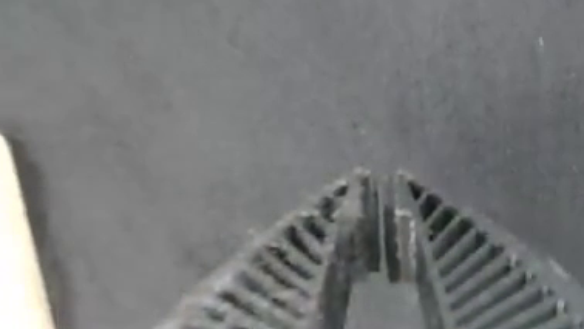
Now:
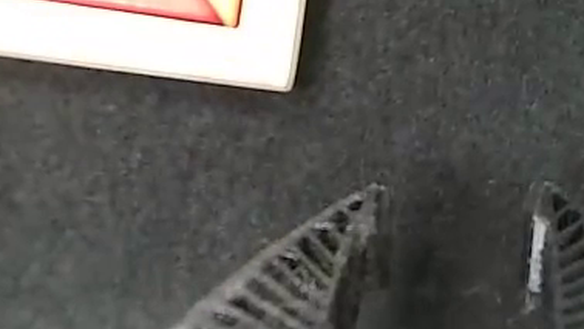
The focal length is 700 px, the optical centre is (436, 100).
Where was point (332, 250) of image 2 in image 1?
on the gripper
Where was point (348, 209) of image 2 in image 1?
on the gripper
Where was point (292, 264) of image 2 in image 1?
on the gripper
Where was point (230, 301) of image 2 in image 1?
on the gripper
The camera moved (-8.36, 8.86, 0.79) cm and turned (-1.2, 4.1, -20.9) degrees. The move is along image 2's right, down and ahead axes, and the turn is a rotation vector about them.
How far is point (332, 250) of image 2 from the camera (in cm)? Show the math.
Match in image 1: it moves with the camera, so can't triangulate
Depth by eye ~ 11.1 cm
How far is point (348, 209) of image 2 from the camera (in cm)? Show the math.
Match in image 1: it moves with the camera, so can't triangulate
Depth by eye ~ 11.8 cm
